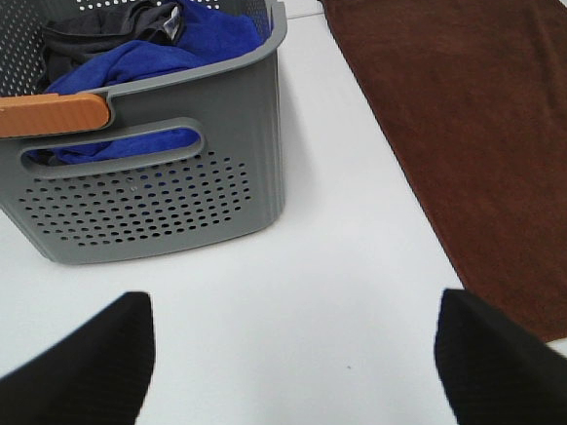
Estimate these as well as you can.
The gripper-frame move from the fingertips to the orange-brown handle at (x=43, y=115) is 0.15m to the left, 0.02m up and 0.19m forward.
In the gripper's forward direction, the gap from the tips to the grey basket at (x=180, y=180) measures 0.24m.
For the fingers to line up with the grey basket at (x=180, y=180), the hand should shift 0.08m to the left.
